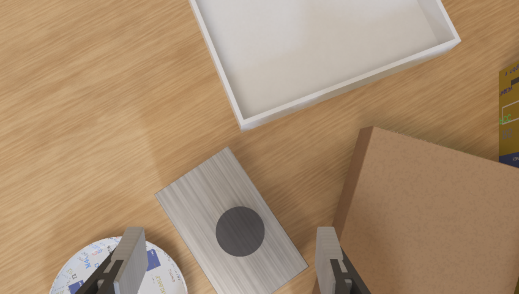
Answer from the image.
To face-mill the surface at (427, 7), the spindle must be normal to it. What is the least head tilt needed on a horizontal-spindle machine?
0°
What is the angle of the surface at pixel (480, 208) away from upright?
81°
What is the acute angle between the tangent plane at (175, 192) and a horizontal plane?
0°
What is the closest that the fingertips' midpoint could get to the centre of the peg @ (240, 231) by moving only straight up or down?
4 mm
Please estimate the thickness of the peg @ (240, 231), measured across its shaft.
28 mm
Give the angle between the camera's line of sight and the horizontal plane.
80°
